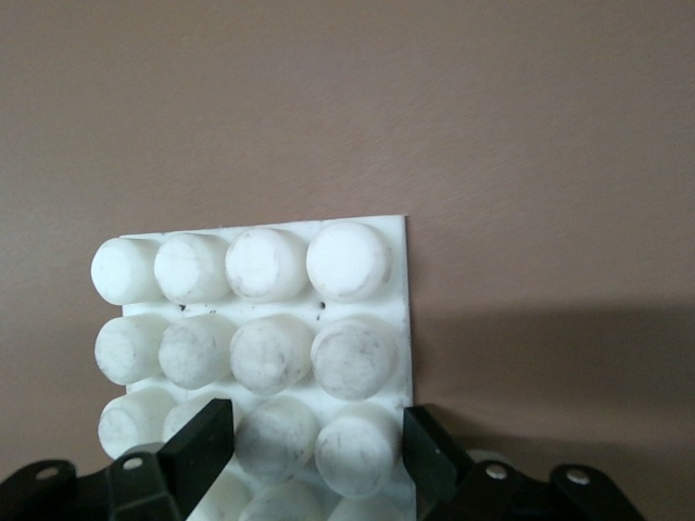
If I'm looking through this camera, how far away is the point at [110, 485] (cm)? approx. 9.5 cm
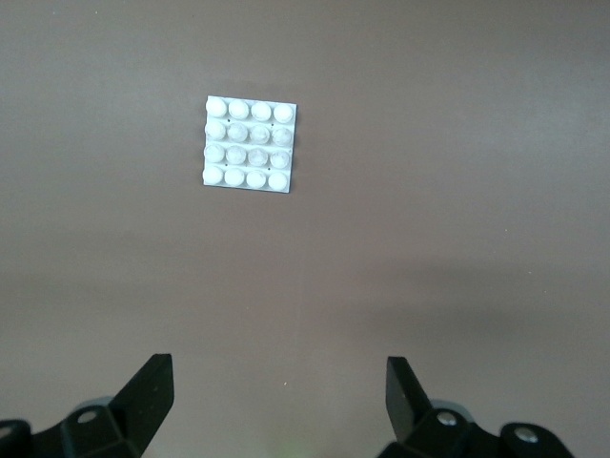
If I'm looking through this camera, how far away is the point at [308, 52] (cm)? approx. 51.7 cm
